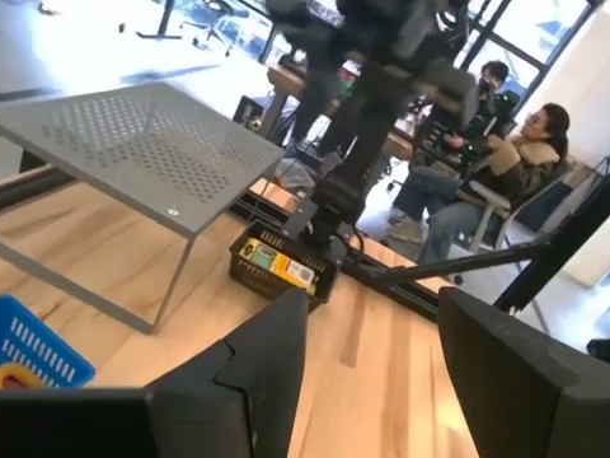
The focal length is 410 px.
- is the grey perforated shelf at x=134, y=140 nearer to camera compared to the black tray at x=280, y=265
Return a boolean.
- True
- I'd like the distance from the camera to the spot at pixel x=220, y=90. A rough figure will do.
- 3.94 m
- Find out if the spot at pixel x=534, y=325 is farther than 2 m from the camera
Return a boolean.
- True
